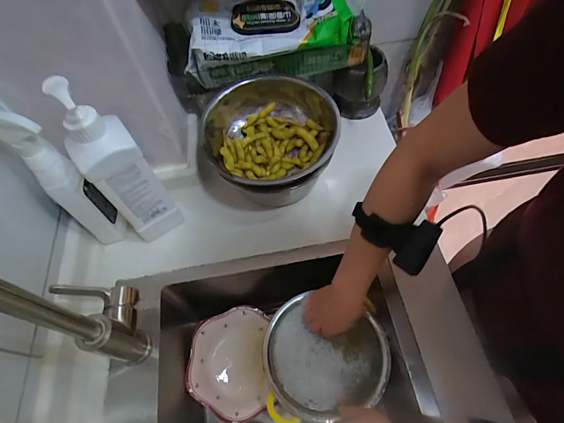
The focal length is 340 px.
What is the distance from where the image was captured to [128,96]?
47.8cm

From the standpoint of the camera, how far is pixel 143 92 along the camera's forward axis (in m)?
0.483

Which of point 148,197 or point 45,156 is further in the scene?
point 148,197

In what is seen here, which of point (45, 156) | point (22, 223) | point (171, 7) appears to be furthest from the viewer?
point (171, 7)

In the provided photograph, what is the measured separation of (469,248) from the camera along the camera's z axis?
573 millimetres

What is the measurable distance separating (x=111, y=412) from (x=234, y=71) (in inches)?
21.86

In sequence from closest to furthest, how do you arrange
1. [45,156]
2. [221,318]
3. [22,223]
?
[45,156] < [22,223] < [221,318]

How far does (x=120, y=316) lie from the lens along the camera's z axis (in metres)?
0.458

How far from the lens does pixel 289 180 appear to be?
48.7 centimetres

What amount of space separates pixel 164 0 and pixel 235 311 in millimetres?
540

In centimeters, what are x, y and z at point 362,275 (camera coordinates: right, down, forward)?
(11.3, 9.0, 46.6)

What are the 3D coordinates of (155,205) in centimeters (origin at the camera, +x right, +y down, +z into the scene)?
(-20.1, -0.9, 54.3)

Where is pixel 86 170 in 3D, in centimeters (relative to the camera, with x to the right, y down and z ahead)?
(-24.1, -5.0, 42.6)

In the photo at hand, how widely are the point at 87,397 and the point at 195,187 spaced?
360mm

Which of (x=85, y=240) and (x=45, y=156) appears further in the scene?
(x=85, y=240)

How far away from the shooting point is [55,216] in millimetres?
536

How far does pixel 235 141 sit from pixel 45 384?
43.7 centimetres

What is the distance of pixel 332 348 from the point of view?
546 millimetres

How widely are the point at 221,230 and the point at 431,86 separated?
575 millimetres

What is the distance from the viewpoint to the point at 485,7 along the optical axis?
581mm

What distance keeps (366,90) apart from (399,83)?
256 mm

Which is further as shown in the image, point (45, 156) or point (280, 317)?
point (280, 317)

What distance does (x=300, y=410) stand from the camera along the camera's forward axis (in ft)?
1.565
